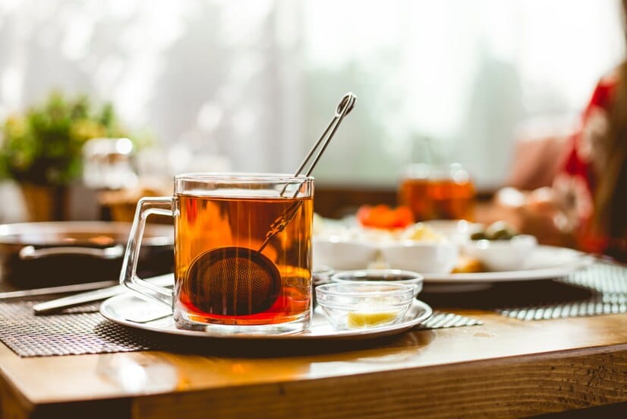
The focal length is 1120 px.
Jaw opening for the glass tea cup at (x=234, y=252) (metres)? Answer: 0.10 m
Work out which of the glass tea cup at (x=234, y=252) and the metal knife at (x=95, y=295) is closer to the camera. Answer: the glass tea cup
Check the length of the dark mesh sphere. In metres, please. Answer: 0.05 m
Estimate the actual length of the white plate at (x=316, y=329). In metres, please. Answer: 0.20 m
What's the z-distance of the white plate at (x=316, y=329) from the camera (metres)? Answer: 0.66 m
